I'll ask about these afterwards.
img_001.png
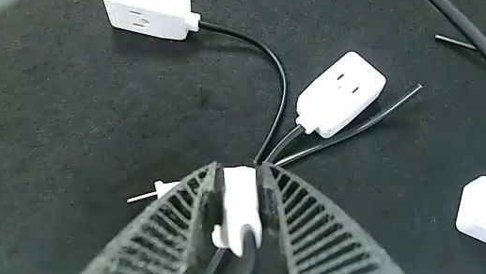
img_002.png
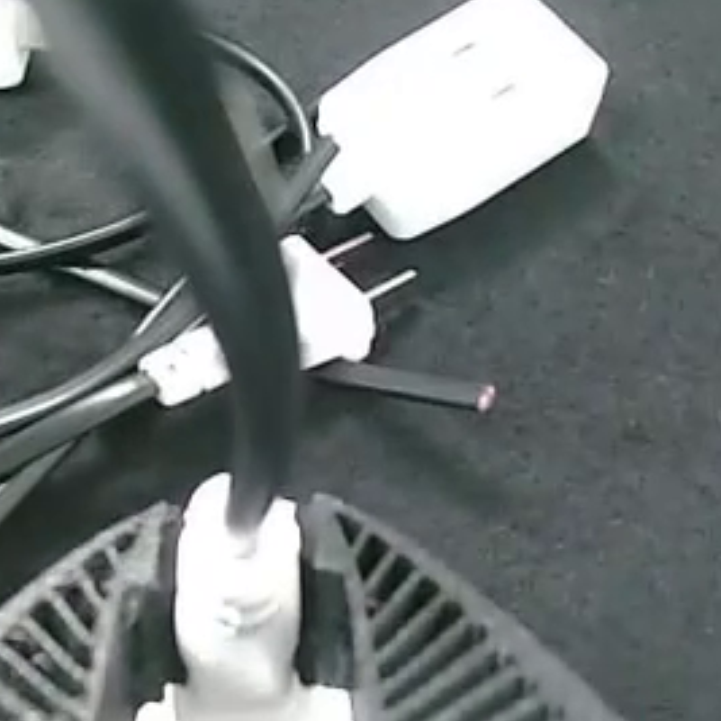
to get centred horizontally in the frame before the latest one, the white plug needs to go left.
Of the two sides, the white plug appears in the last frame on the right.
